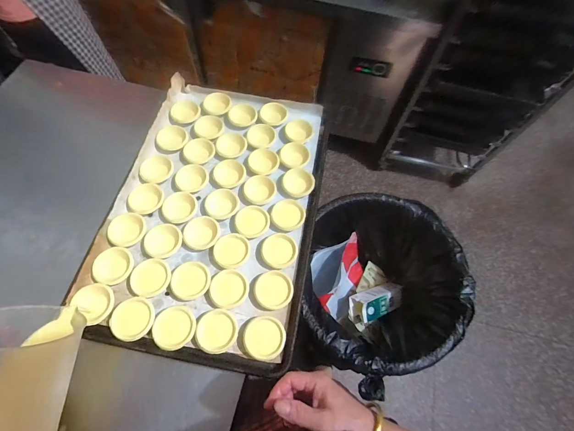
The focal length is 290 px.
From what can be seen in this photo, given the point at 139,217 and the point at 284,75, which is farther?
the point at 284,75

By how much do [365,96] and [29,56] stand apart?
151.6 cm

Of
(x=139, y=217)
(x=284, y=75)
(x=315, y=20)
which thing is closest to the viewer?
(x=139, y=217)

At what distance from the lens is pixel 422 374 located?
1.159m

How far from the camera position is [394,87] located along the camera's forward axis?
1271 millimetres

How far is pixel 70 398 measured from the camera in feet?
1.537

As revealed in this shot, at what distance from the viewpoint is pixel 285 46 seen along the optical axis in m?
1.217

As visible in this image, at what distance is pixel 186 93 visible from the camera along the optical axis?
0.743 m

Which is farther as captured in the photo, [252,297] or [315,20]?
[315,20]

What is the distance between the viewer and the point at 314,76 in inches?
50.48

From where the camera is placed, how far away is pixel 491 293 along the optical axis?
4.577 feet

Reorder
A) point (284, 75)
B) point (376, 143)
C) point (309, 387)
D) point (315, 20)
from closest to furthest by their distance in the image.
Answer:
1. point (309, 387)
2. point (315, 20)
3. point (284, 75)
4. point (376, 143)

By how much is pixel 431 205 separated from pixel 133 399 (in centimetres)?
156.0

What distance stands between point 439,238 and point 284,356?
66.5 cm

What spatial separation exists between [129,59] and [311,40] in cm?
89.5

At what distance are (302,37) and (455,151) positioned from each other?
105.0 centimetres

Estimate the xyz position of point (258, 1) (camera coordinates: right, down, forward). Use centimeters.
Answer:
(-10.8, -81.8, 112.1)

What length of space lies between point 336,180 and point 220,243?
1.132m

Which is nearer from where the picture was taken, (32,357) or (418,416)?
(32,357)

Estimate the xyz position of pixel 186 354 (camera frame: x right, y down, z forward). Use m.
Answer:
(-0.170, 0.235, 0.495)

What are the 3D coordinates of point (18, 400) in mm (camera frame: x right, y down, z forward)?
(-350, 241, 382)

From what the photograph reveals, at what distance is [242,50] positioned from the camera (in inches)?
50.63

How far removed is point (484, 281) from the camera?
1.431 metres
